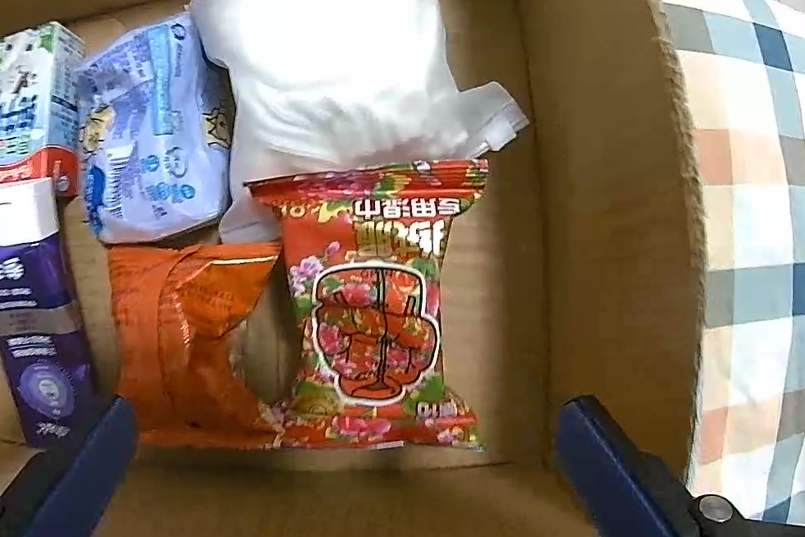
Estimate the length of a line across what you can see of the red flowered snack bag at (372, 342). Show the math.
True size ≈ 11.0 cm
Opposite edges: (369, 169), (374, 448)
Size in pixels = √((374 - 369)² + (448 - 169)²) = 279 px
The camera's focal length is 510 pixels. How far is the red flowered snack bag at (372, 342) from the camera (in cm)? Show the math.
Distance = focal length × true size / size in pixels = 510 × 11.0 / 279 = 20.1 cm
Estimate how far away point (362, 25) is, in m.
0.188
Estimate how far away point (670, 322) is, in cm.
12.5
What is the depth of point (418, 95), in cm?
18.8
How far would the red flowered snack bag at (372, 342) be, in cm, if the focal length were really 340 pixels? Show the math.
Distance = focal length × true size / size in pixels = 340 × 11.0 / 279 = 13.4 cm
